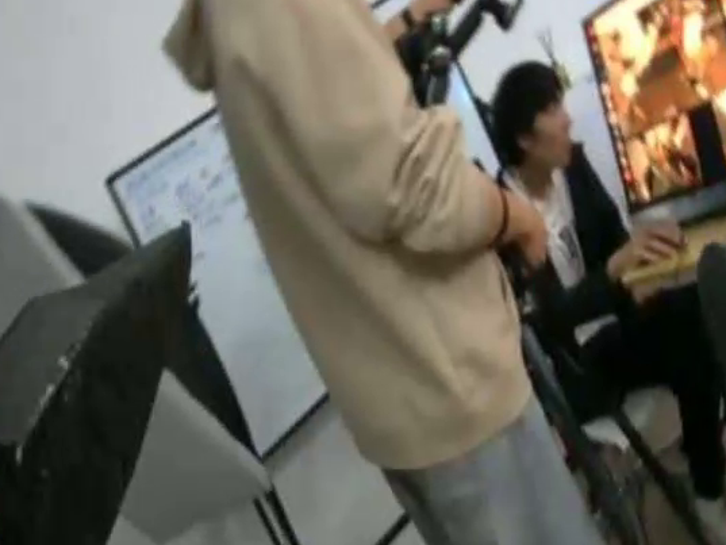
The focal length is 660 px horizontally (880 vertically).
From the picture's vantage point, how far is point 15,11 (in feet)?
8.179

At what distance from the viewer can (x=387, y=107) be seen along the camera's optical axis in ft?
2.892

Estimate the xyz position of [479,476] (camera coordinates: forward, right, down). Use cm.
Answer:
(96.8, 17.4, 22.8)

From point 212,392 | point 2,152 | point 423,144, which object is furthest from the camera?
point 2,152

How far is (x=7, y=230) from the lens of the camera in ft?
4.057

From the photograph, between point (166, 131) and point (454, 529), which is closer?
point (454, 529)

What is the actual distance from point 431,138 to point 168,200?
5.862 ft

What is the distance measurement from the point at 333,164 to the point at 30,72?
2070 mm

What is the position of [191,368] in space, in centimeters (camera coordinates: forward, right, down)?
(148.9, -38.4, 16.2)

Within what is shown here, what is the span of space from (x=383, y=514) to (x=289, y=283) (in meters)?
1.828

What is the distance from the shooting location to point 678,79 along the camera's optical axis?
139.4 cm

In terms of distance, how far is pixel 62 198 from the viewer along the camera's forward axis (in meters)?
2.466

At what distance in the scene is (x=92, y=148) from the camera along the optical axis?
100.22 inches

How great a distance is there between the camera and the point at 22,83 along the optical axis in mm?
2491

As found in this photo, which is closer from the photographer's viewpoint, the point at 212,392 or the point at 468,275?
the point at 468,275

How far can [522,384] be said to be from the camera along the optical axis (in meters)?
0.998

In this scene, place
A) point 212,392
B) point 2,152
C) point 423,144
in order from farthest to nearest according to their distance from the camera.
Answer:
point 2,152 → point 212,392 → point 423,144

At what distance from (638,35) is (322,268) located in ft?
3.086

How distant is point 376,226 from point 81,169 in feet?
6.509

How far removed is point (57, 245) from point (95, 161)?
4.602ft

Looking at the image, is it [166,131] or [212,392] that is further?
[166,131]

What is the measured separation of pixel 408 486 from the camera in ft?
3.383

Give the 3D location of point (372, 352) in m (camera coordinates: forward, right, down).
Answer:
(0.966, 0.015, 0.088)
